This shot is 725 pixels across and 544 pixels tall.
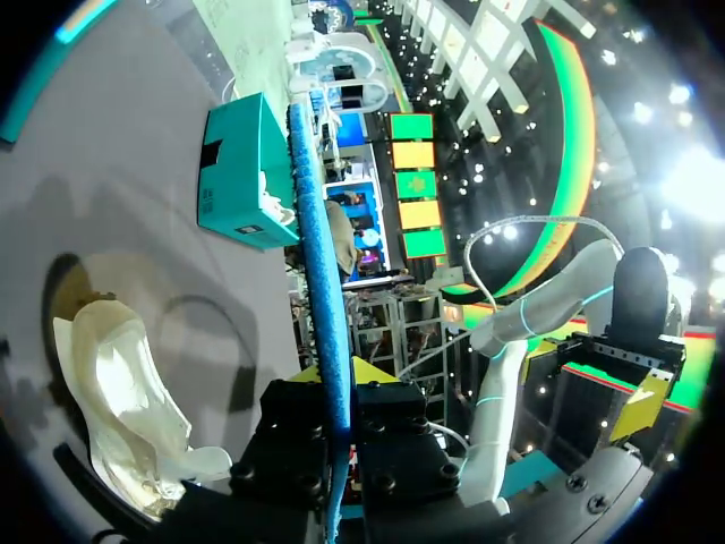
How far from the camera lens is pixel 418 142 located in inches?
275.02

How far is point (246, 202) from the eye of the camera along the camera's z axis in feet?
1.260

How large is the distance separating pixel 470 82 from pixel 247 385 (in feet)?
24.280

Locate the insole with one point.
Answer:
(320,227)

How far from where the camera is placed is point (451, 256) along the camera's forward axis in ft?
24.050

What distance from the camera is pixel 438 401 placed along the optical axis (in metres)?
2.296

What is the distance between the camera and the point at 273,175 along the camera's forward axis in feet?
2.435

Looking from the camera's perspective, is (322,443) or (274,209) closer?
(322,443)

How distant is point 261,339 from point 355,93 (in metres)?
6.588

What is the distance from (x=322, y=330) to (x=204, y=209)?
44.9cm

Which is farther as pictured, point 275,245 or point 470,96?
point 470,96

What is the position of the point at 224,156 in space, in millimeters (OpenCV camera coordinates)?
(-258, -227, 387)

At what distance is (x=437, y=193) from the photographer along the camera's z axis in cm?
741.3

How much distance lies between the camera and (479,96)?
4.265m

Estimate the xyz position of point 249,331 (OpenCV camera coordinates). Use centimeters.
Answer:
(-27.3, 15.6, 56.9)

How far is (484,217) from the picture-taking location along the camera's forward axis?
18.958 feet

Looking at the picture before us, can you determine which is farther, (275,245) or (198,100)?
(275,245)

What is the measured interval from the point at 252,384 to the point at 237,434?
15.2cm
